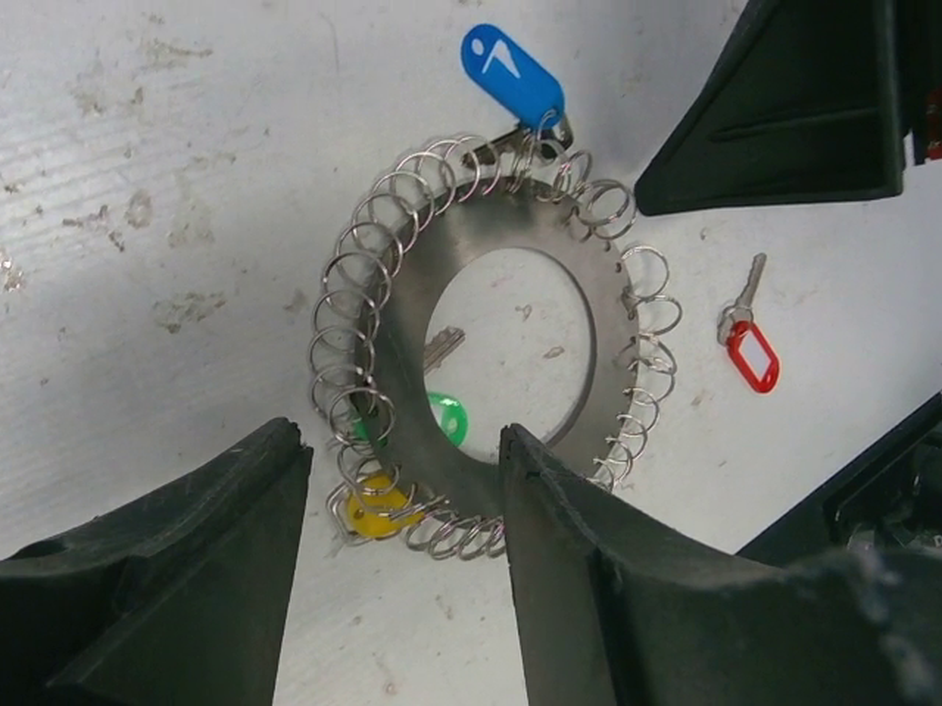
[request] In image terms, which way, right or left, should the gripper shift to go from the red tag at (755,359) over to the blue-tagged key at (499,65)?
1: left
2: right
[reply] 1
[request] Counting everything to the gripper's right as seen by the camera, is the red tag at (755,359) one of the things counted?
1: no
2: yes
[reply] 2
